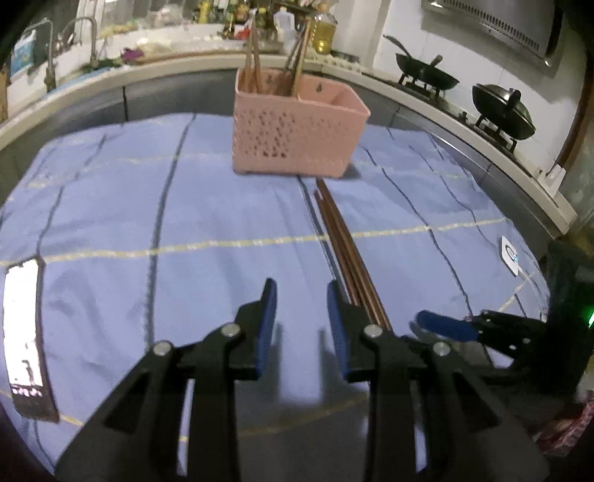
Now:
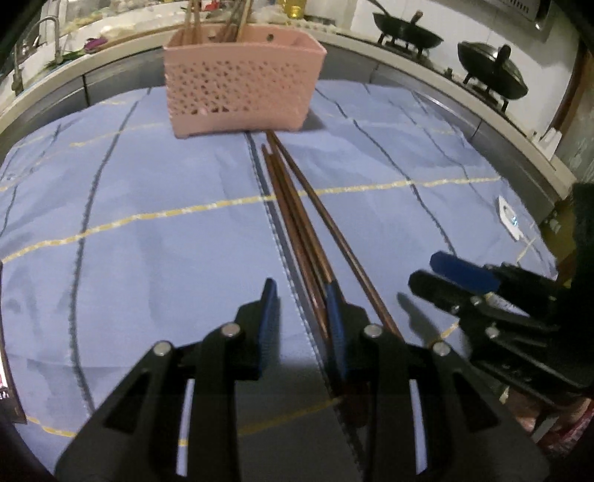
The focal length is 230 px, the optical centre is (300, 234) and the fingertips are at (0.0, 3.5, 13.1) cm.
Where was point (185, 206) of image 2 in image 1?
[256, 238]
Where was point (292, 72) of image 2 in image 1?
[342, 130]
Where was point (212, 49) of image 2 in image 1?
[278, 102]
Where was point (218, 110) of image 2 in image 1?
[277, 155]
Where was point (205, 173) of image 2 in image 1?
[269, 211]
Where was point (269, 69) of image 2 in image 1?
[324, 126]
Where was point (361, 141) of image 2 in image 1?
[389, 190]
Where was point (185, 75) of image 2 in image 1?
[253, 120]
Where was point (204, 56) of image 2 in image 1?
[271, 107]
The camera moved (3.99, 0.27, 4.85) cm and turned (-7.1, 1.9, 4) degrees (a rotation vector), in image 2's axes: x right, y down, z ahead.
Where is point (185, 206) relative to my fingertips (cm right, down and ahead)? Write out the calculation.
Same point in image 1: (256, 238)
Lens distortion: too large to triangulate
Estimated depth ≈ 16.0 cm
Right of the camera ≈ -8.9 cm
Down from the camera ≈ -2.1 cm
Offset = (right, down, depth) - fingertips = (-8.9, -2.1, 16.0) - (0.0, 3.5, 13.1) = (-8.9, -5.6, 2.9) cm
Between the fingers? no
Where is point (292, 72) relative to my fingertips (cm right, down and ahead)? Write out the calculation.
Same point in image 1: (342, 130)
Lens distortion: too large to triangulate
Estimated depth ≈ 18.7 cm
Right of the camera ≈ -0.8 cm
Down from the camera ≈ -16.1 cm
Offset = (right, down, depth) - fingertips = (-0.8, -16.1, 18.7) - (0.0, 3.5, 13.1) = (-0.8, -19.6, 5.6) cm
Between the fingers? no
